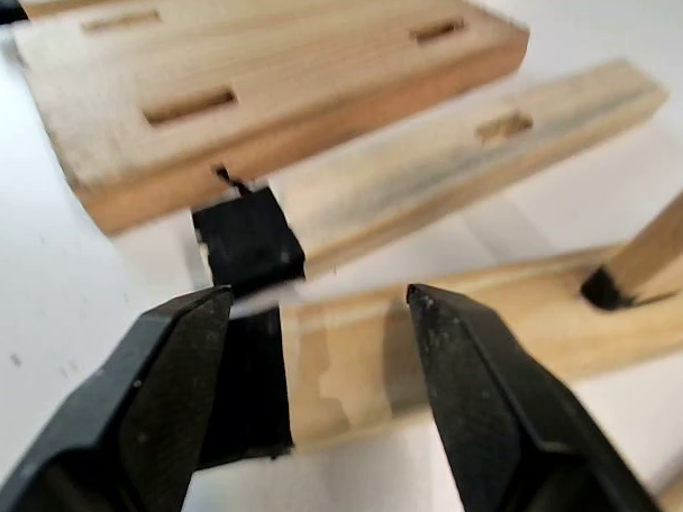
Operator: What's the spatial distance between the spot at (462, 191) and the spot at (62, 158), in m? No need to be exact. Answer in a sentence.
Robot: Taking depth into account, the spot at (462, 191) and the spot at (62, 158) are 0.16 m apart.
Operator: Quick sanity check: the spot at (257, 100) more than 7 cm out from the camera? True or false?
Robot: True.
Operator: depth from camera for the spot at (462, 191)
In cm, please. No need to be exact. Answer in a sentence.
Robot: The spot at (462, 191) sits 15 cm from the camera.
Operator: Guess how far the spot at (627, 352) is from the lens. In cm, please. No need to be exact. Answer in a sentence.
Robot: The spot at (627, 352) has a depth from the camera of 10 cm.
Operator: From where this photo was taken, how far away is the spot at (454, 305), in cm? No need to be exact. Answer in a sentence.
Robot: The camera sees the spot at (454, 305) at a depth of 8 cm.
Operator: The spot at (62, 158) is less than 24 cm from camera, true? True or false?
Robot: True.
